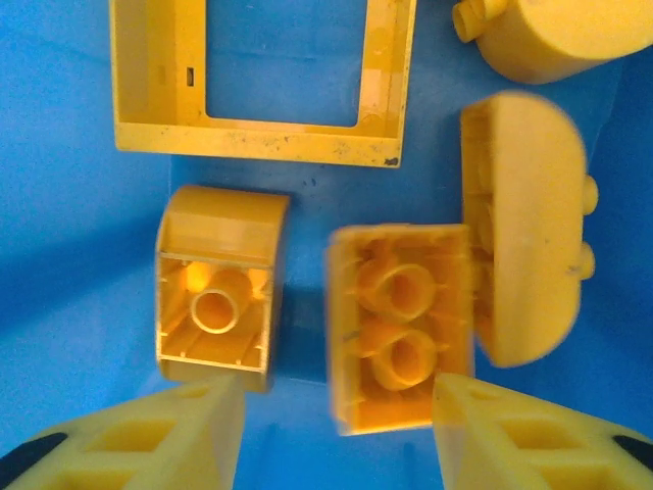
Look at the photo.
Input: Putting the arched brick located at (217, 286) and the orange-yellow brick located at (403, 327) in a lunchbox without changing their sideways order in the image, on which side does the arched brick located at (217, 286) end up: left or right?
Output: left
Input: If the orange-yellow brick located at (403, 327) is going to bump into the arched brick located at (217, 286) by moving sideways, it has to move which way in the picture, right or left?
Output: left
